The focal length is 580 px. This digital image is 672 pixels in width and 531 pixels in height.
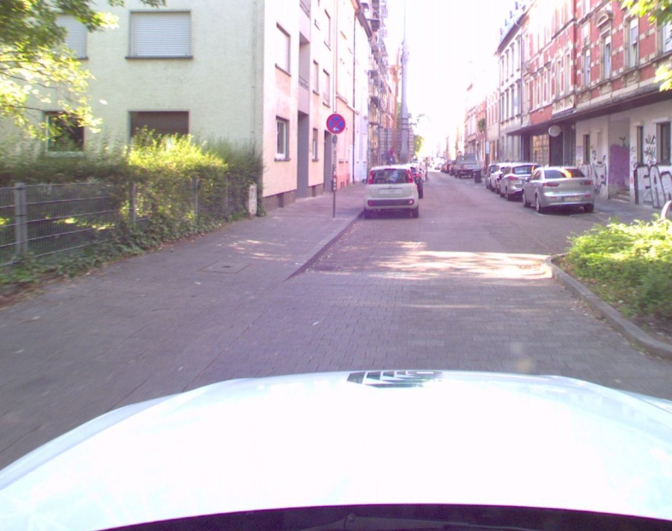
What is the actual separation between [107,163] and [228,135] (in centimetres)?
731

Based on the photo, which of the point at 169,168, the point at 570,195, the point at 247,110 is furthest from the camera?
the point at 570,195

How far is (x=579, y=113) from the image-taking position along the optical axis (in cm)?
2252

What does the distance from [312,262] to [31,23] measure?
17.0 ft

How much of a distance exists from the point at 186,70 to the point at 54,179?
27.8 feet

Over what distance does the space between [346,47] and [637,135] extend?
17200mm

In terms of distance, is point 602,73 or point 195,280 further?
point 602,73

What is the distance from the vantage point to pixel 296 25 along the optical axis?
747 inches

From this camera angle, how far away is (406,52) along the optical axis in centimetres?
4625

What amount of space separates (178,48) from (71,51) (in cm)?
446

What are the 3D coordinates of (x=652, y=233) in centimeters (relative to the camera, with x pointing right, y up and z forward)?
(468, 44, 831)

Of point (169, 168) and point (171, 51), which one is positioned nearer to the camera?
point (169, 168)

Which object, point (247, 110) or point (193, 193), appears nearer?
point (193, 193)

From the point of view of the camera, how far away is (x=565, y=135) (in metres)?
27.7

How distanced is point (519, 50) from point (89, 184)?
4143cm

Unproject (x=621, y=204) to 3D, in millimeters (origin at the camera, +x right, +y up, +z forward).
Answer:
(10155, 2069, 19878)

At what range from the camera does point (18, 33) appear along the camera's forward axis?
27.6 ft

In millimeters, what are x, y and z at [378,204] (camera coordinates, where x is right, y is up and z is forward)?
(1244, 1732, 16777)

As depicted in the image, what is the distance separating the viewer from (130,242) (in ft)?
29.9

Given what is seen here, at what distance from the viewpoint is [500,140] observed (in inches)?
2096

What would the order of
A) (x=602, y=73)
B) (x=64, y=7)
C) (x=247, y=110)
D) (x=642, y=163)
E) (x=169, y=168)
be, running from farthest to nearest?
(x=602, y=73), (x=642, y=163), (x=247, y=110), (x=169, y=168), (x=64, y=7)

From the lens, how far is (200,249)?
9.81 meters

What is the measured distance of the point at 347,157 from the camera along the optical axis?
34.8m
